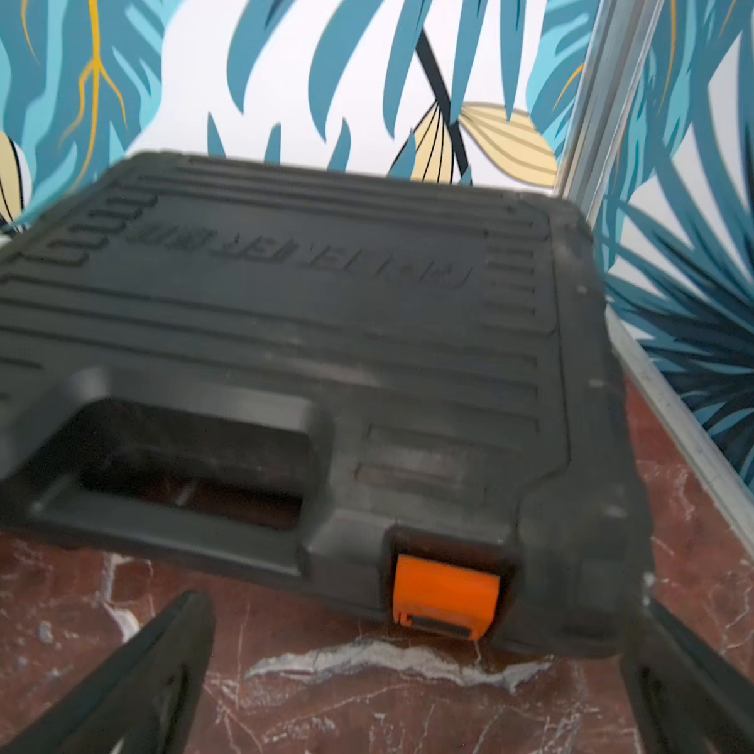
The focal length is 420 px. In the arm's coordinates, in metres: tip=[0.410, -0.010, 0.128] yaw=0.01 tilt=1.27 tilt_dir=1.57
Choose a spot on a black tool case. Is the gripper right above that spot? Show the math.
Black tool case: at (328, 344)
Where the gripper would land: (407, 718)
Gap right in the image ≈ -0.042 m
Gap up in the image ≈ 0.120 m
Image right, in the arm's axes = (cos(yaw), sin(yaw)) = (cos(0.01), sin(0.01)) = (1.000, 0.010)
Image up, in the arm's axes = (-sin(yaw), cos(yaw)) = (-0.010, 1.000)
Move = gap right × image right + gap up × image up = -0.042 × (1.000, 0.010) + 0.120 × (-0.010, 1.000) = (-0.043, 0.120) m
Goal = tip + move = (0.410, -0.010) + (-0.043, 0.120) = (0.367, 0.110) m
Length of the move = √((-0.043)² + 0.120²) = 0.127 m
Lined up (within 0.02 m)? 0.127 ≥ 0.02, so no
